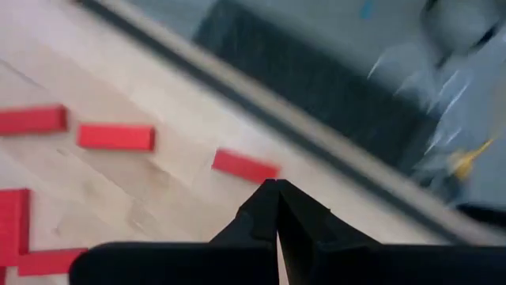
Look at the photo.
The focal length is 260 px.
So how long's the red bar block located at (109, 137), in mm? 92 millimeters.
Guess how far the red bar block located at (109, 137) is from the lens. (Unit: mm) 300 millimeters.
How wide should I open the fingers to get around the red bar block located at (109, 137), in mm? 29 millimeters.
